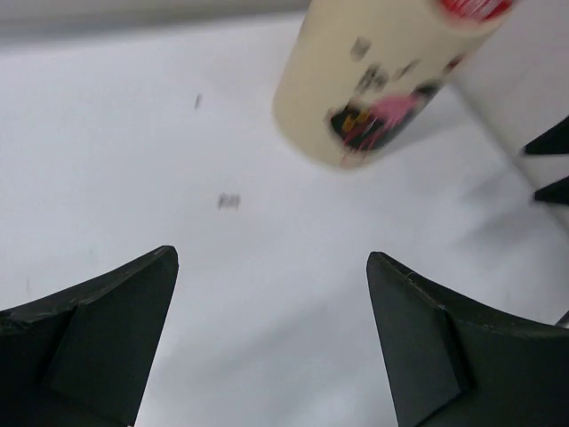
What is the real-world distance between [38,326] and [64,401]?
0.071 feet

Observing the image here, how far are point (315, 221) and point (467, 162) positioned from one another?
1.120ft

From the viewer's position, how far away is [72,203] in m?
0.395

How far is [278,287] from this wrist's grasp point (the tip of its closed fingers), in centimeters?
28.9

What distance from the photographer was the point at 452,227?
1.825 feet

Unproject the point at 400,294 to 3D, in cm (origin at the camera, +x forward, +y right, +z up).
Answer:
(10.5, 3.5, -2.4)

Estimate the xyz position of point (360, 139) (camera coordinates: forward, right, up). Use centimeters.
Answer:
(47.3, 10.3, 10.5)

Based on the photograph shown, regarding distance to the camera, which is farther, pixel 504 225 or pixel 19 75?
pixel 504 225

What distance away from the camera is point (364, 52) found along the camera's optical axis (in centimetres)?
37.5

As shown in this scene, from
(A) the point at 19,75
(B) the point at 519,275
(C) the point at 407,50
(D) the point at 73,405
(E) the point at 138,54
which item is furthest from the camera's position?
(B) the point at 519,275

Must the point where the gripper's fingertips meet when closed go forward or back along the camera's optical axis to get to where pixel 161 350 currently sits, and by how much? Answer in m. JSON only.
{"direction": "forward", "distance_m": 0.215}

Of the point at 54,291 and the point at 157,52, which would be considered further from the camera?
the point at 157,52

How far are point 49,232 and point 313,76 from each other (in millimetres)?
360

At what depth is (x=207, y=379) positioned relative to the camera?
367mm

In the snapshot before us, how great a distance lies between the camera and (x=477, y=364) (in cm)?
6.4

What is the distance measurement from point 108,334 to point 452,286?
1.691 feet

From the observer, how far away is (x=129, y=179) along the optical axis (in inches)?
16.79

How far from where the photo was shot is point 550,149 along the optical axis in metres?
0.407

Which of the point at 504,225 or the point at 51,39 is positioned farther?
the point at 504,225

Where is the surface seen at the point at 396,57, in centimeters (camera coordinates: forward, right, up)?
(35.8, 11.5, 16.4)

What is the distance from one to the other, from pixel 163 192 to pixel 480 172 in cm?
54.6

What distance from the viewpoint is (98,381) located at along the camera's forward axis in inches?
3.47

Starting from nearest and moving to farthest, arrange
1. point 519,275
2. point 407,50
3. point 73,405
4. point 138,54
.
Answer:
point 73,405 → point 407,50 → point 138,54 → point 519,275

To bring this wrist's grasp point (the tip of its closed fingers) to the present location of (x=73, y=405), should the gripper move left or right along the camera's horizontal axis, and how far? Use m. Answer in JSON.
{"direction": "left", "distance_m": 0.042}

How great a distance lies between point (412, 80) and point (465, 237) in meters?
0.299

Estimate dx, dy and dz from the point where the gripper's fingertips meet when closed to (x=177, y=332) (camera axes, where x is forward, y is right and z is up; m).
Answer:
(0.226, -0.110, -0.108)

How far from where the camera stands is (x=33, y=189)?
0.388 m
